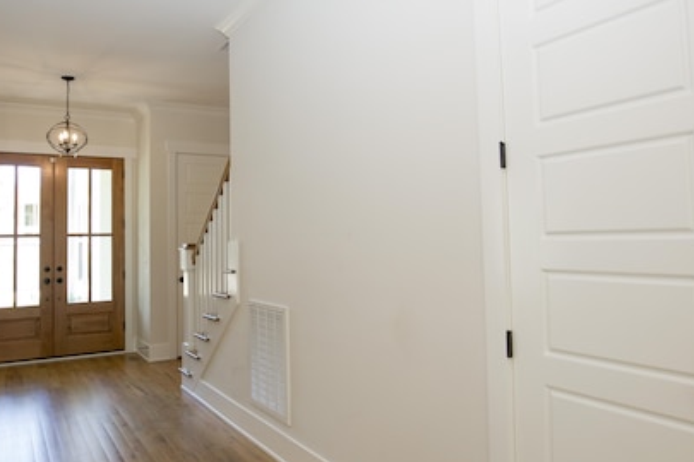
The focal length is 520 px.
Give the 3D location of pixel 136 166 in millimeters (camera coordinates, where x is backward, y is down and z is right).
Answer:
(-6450, -816, -2706)

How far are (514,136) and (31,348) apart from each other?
19.9 feet

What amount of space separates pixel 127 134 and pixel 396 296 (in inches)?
210

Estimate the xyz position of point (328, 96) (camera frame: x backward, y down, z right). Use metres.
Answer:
(-2.81, -0.72, -0.11)

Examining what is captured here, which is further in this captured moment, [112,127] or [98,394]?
[112,127]

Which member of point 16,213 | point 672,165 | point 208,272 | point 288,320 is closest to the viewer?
point 672,165

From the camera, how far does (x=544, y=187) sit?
1732 millimetres

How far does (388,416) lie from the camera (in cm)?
236

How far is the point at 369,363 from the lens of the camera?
2.48m

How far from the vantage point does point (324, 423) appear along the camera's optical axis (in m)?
2.81

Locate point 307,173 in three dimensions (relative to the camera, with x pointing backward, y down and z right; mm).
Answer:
(-2979, -327, -237)

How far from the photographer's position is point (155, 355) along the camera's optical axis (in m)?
5.84

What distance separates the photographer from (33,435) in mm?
3488

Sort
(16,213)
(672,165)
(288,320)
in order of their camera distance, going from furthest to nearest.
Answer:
(16,213) > (288,320) > (672,165)

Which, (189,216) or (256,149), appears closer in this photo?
(256,149)

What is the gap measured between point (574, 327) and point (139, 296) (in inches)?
226

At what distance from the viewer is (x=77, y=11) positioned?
3653 mm

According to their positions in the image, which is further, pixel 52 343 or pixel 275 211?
pixel 52 343

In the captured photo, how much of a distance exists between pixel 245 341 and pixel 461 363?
2009 millimetres

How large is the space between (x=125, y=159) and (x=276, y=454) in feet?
15.0

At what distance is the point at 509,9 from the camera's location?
183 centimetres

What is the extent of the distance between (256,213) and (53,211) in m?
3.71

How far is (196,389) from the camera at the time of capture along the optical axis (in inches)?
174
